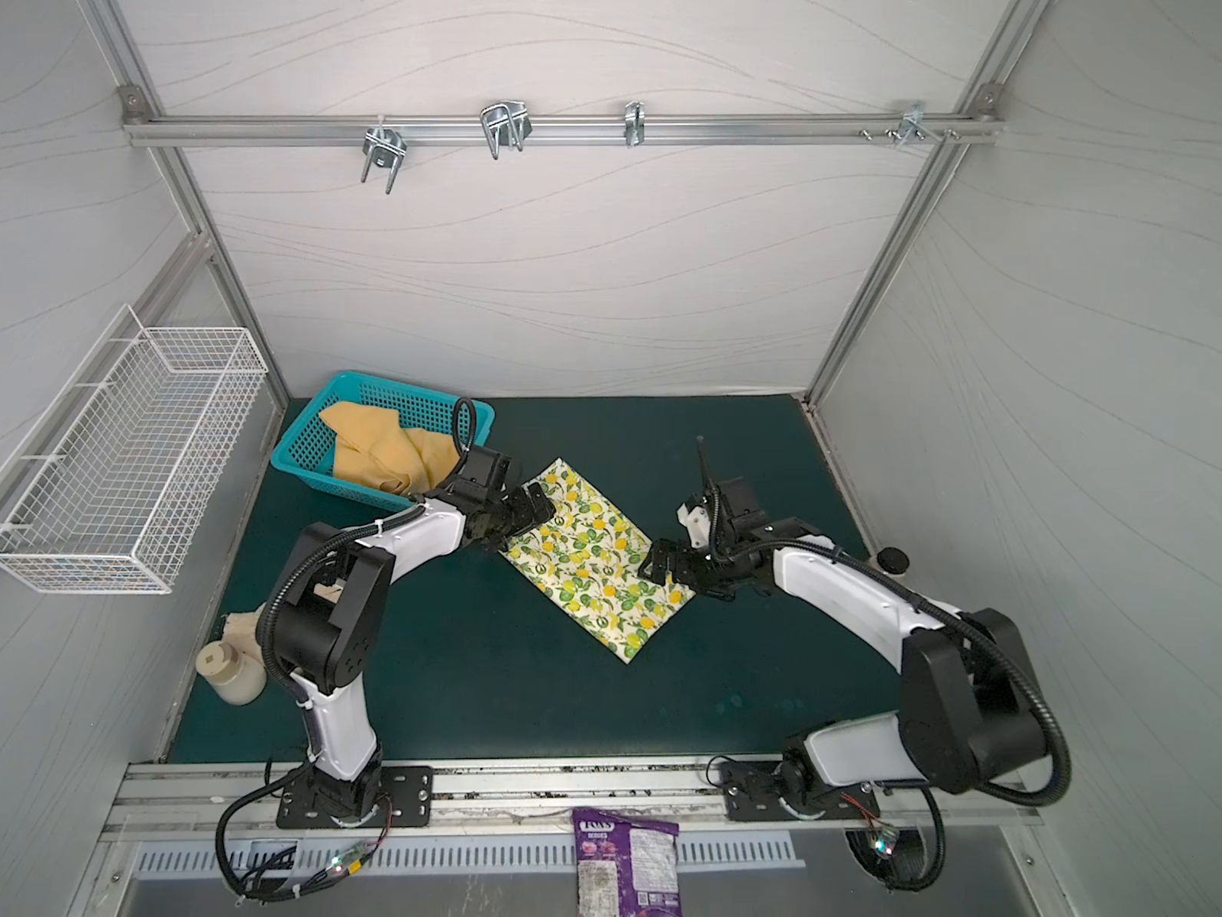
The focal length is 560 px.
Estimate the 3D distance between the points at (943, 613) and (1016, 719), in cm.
8.8
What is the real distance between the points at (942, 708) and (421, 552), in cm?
48.2
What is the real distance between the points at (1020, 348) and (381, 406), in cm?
106.8
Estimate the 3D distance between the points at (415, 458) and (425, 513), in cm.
44.6
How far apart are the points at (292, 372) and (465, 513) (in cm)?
72.2
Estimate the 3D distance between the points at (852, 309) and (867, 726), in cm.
82.1
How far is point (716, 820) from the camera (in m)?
0.744
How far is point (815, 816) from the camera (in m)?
0.729
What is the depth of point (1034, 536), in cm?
73.9
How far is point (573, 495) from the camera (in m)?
1.069
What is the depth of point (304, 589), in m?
0.506
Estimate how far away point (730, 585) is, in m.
0.760
